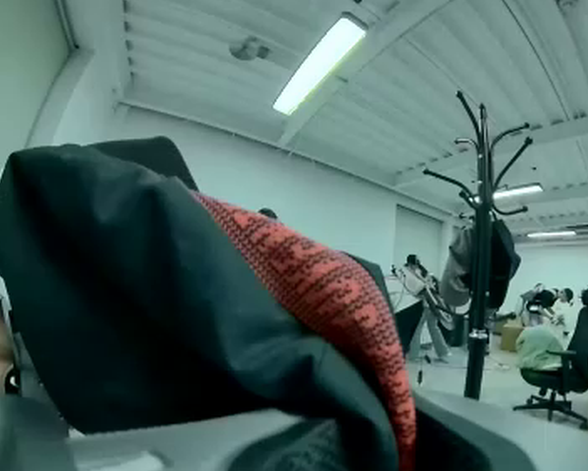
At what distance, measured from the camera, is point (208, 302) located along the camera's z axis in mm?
83

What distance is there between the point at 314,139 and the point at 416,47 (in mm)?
1870

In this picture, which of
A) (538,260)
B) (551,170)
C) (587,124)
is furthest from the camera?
(538,260)

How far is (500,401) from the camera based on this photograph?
1.52m

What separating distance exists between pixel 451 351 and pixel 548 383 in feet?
8.18

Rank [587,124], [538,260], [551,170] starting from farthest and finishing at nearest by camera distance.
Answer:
[538,260], [551,170], [587,124]

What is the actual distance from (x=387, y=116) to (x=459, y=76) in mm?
931

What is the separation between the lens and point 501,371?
2212 millimetres

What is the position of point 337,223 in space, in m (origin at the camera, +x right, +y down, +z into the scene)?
(0.594, -0.169, 3.540)

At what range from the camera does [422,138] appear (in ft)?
8.90

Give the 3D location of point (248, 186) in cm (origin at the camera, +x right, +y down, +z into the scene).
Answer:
(-55.7, -58.5, 322.8)

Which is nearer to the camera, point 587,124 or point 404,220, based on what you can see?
point 587,124

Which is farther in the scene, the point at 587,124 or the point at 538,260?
the point at 538,260

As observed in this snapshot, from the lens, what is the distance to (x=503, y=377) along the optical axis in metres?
2.01

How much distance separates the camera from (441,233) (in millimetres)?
4199

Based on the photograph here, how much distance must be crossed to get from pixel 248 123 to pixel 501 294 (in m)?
3.17

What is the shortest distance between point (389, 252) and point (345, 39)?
309.5 centimetres

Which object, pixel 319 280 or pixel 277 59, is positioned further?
pixel 277 59

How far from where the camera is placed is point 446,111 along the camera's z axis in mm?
2146

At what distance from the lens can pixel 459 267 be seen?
2.113 ft

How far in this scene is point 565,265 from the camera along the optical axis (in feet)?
9.28

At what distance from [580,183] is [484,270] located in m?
4.08

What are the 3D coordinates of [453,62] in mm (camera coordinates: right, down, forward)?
(1148, -1467, 1579)
